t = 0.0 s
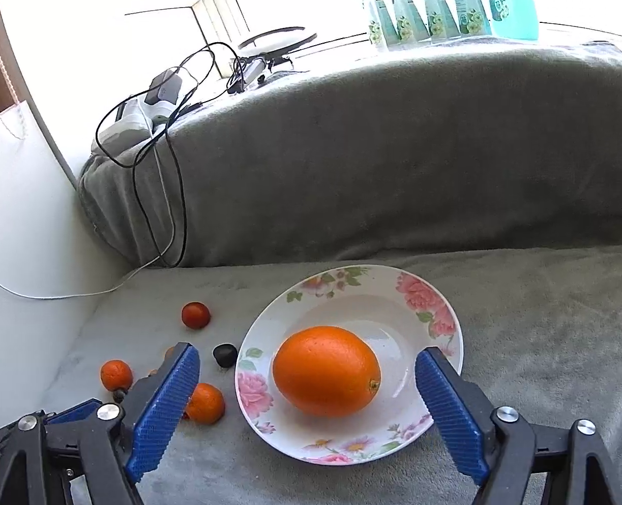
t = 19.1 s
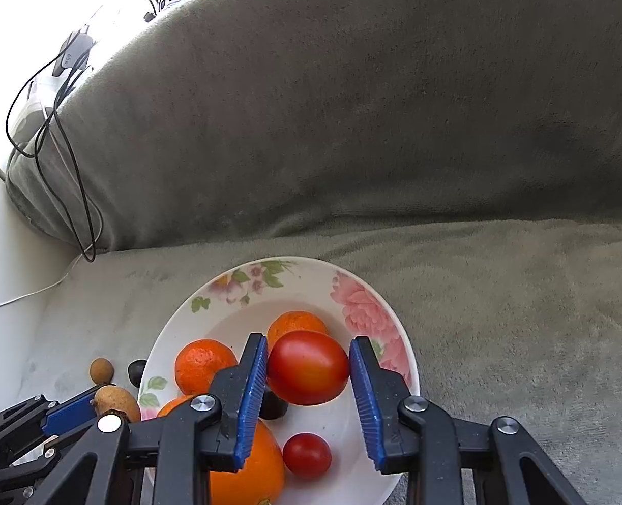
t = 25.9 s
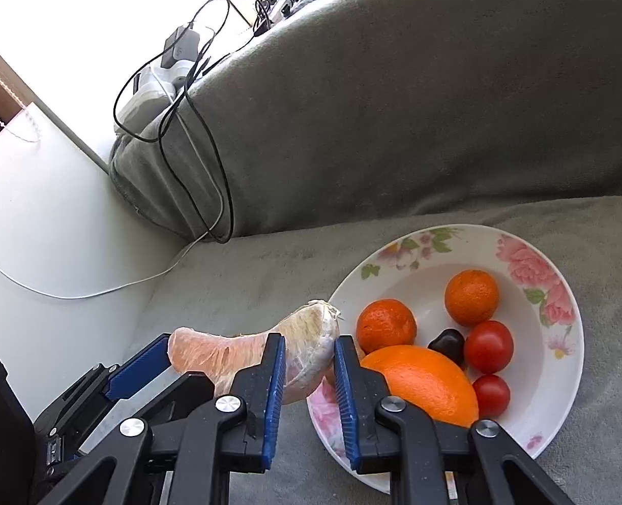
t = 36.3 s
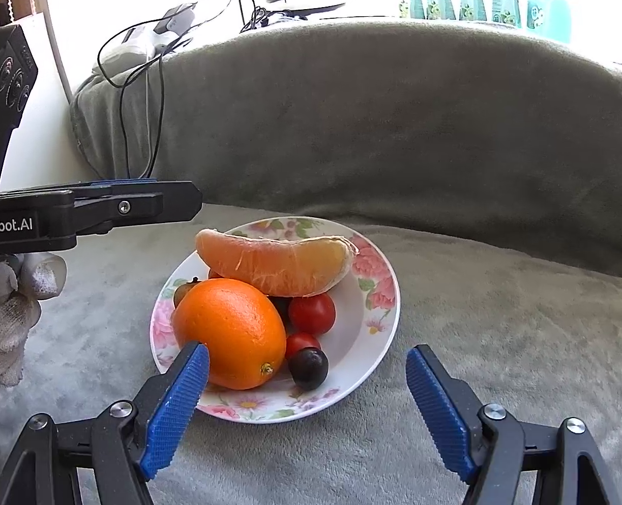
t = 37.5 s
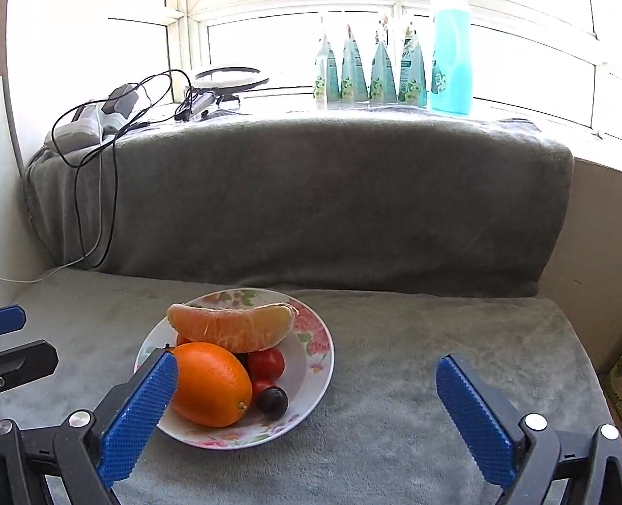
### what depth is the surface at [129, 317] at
33.6 centimetres

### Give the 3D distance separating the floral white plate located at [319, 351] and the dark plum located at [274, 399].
6.6 centimetres

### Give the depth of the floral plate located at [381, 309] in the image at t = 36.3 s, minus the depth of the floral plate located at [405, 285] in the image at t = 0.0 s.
-6.2 centimetres

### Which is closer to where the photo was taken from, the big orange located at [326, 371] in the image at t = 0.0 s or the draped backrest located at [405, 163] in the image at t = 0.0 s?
the big orange

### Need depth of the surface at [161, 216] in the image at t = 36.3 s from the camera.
12.6 centimetres

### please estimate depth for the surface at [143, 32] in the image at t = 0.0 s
58.2 centimetres

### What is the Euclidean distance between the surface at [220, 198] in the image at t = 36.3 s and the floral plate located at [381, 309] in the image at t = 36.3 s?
28.2 centimetres

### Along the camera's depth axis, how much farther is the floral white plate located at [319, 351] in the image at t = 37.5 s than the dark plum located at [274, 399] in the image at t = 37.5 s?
5.2 centimetres

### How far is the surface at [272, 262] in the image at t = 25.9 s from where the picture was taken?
34.8 centimetres

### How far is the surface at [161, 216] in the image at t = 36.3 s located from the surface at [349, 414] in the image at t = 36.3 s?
15.1 centimetres

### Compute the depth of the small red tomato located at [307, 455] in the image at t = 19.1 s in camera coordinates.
12.8 centimetres

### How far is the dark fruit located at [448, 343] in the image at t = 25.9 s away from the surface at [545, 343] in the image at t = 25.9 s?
6.2 centimetres

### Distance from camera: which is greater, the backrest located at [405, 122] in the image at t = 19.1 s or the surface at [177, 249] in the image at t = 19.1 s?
the surface at [177, 249] in the image at t = 19.1 s

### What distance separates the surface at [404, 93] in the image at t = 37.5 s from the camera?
60.2 centimetres

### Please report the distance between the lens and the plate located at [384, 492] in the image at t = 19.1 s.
10.1 centimetres

